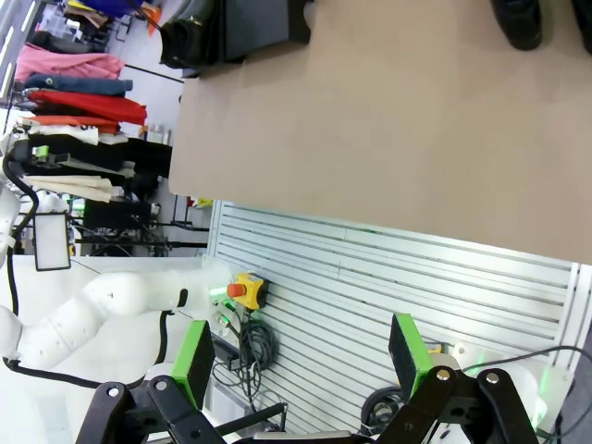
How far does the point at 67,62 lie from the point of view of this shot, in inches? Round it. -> The point at 67,62 sits about 57 in away.
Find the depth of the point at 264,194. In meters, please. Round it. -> About 0.72 m.
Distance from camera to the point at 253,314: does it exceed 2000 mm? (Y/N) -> N
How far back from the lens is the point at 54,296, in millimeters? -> Close to 1348 mm.
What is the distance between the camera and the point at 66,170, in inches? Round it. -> About 63 in.
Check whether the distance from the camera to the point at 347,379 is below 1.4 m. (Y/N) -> Y
